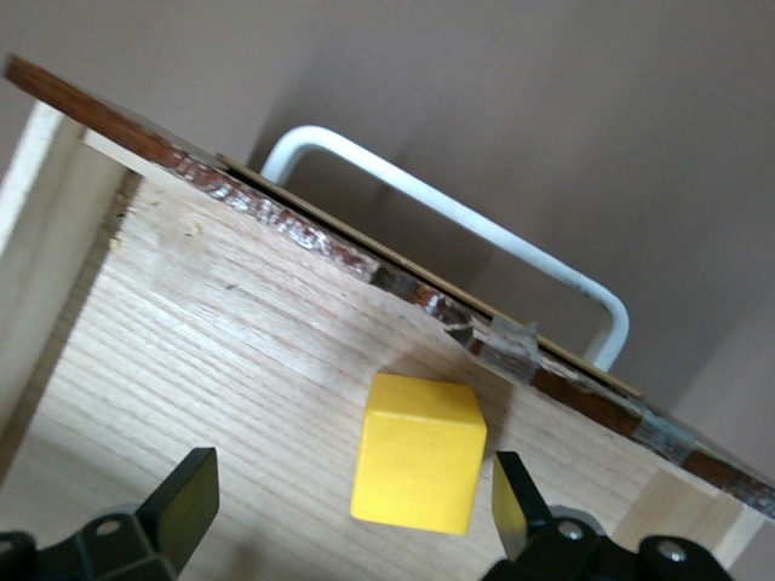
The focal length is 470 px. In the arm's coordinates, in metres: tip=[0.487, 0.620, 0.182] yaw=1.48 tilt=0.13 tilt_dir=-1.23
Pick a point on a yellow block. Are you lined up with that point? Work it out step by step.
Yellow block: pixel (424, 435)
Where the gripper would land: (369, 431)
Offset right in the image ≈ 0.021 m
Offset up in the image ≈ -0.001 m
Image right, in the arm's axes = (cos(yaw), sin(yaw)) = (cos(1.48), sin(1.48)) = (0.091, 0.996)
Image up, in the arm's axes = (-sin(yaw), cos(yaw)) = (-0.996, 0.091)
Move = offset right · image right + offset up · image up = 0.021 · (0.091, 0.996) + (-0.001) · (-0.996, 0.091) = (0.003, 0.021) m
New position = tip + move = (0.487, 0.620) + (0.003, 0.021) = (0.490, 0.641) m
Length of the move = √(0.003² + 0.021²) = 0.021 m
Lined up (within 0.02 m)? 0.021 ≥ 0.02, so no
